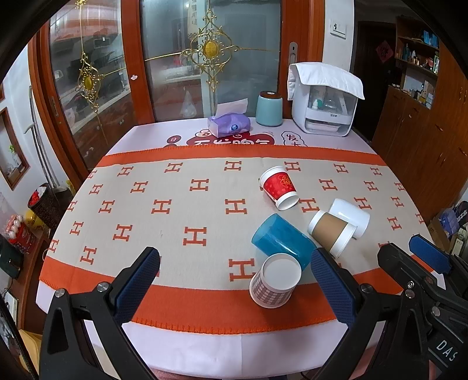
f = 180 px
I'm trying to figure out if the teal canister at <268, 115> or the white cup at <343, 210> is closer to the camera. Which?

the white cup

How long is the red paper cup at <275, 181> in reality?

0.096m

